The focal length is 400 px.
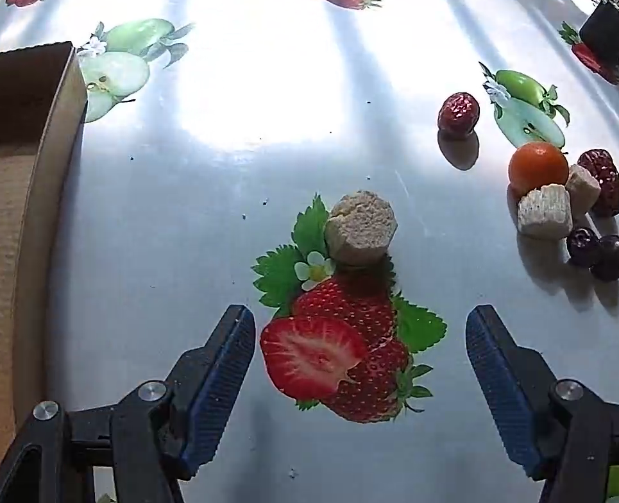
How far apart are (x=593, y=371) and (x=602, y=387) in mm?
11

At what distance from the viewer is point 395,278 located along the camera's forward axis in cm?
16.1

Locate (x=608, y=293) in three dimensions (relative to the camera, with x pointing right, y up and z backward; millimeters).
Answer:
(162, -28, -171)

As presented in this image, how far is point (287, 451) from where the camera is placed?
0.129 metres

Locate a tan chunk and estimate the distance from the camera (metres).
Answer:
(361, 229), 0.150 metres

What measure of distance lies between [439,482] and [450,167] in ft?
0.487

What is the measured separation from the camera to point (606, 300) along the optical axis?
0.555 feet

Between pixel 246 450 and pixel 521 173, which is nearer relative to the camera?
pixel 246 450

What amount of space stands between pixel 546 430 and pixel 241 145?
0.535 ft

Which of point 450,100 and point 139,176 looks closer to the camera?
point 139,176

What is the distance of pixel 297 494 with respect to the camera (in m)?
0.123

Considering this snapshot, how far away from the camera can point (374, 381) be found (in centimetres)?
14.3

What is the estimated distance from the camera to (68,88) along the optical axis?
14.2 cm

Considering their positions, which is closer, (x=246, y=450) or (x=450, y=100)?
(x=246, y=450)

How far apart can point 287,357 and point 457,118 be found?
0.142 m

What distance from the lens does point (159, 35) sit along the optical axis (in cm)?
20.2

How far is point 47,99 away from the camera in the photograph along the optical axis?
163 mm

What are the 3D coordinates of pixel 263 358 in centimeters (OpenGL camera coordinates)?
(-1.7, -4.0, -14.2)
